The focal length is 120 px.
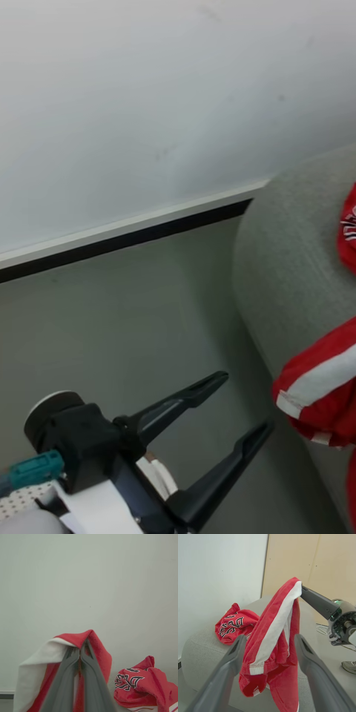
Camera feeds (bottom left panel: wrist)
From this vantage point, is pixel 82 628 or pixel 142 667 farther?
pixel 82 628

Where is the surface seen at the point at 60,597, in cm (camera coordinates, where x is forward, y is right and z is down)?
(64.8, -15.7, -13.5)

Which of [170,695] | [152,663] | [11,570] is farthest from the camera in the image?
[11,570]

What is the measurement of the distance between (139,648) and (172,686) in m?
0.44

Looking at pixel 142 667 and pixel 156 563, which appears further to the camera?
pixel 156 563

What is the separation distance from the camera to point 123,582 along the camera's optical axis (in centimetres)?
66.2

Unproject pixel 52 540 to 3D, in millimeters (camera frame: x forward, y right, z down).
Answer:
(598, -179, -402)

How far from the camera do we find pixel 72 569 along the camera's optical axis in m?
0.63

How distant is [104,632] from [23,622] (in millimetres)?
458

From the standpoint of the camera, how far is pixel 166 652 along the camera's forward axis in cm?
75.0

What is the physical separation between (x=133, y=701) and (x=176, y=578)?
683mm

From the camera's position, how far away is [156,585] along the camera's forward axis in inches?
26.66

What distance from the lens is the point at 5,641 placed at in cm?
65.6

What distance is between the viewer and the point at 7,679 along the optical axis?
0.70 meters

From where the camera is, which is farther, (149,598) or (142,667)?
(149,598)

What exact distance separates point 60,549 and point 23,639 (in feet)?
1.68

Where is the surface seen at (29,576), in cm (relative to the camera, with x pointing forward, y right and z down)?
(61.7, -31.0, -24.0)

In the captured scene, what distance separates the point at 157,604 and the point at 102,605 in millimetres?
308

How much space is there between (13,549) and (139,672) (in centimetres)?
75.5

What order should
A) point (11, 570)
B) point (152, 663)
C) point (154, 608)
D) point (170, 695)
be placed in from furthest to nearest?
point (154, 608) > point (11, 570) > point (152, 663) > point (170, 695)

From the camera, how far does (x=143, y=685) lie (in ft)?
0.88

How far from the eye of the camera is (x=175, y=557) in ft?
2.16

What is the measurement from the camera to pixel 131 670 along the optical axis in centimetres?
33.6
